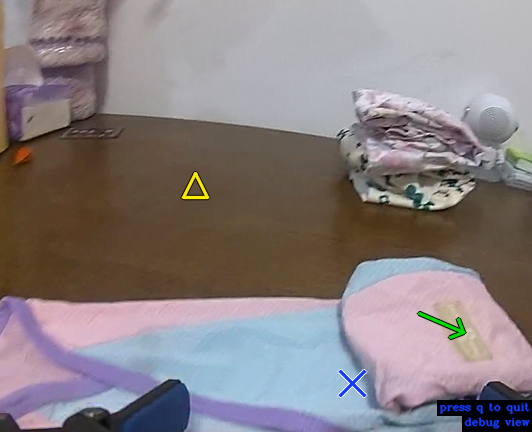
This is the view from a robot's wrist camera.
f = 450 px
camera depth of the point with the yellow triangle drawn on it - 0.460 m
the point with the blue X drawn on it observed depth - 0.212 m
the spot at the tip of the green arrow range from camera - 0.215 m
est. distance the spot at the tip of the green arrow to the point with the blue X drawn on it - 0.066 m
